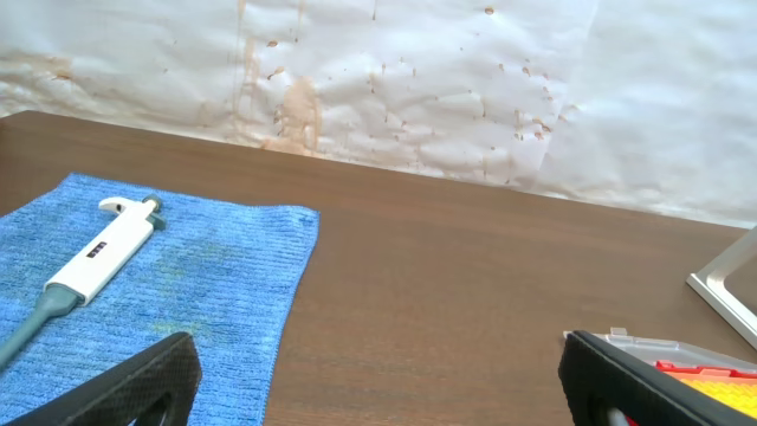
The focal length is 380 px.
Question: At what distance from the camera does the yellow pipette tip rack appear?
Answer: 257 mm

